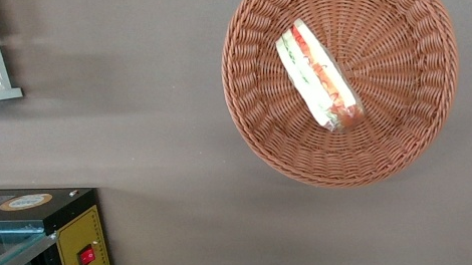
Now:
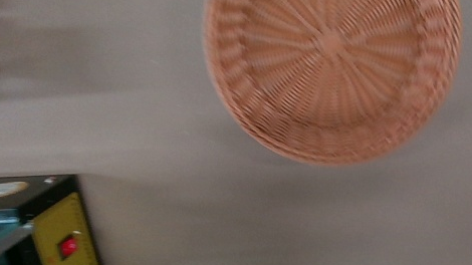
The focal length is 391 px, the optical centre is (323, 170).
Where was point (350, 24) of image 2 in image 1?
[356, 58]
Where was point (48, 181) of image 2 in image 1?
[72, 194]
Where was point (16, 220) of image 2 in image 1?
[42, 230]
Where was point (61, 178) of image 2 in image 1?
[83, 191]
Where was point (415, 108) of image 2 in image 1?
[414, 137]
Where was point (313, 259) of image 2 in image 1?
out of view
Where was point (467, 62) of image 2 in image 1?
[464, 95]
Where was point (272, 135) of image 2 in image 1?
[281, 158]
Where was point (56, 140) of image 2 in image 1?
[80, 155]
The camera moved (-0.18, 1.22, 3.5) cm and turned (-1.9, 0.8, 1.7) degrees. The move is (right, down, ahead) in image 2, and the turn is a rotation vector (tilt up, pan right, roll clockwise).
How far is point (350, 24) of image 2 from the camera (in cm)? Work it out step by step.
Same point in image 1: (356, 58)
Lens distortion: small
With the camera's turn undone = (356, 58) rotated by (1.9, -0.8, -1.7) degrees = (347, 43)
Disparity in y = 43 - 24 = 19 px
Pixels from centre = 43 - 170 = -127 px
Depth = (focal length * move down - pixels from centre * move ahead) / disparity = (391 * 1.22 - (-127) * 3.5) / 19 = (477.02 - (-444.5)) / 19 = 921.52 / 19 = 48.5 cm
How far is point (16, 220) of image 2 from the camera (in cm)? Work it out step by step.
Same point in image 1: (42, 230)
Lens distortion: small
With the camera's turn undone = (42, 230) rotated by (1.9, -0.8, -1.7) degrees = (37, 226)
Disparity in x = 37 - 16 = 21 px
Pixels from centre = 37 - 323 = -286 px
Depth = (focal length * move right - pixels from centre * move ahead) / disparity = (391 * (-0.18) - (-286) * 3.5) / 21 = (-70.38 - (-1001)) / 21 = 930.62 / 21 = 44.3 cm
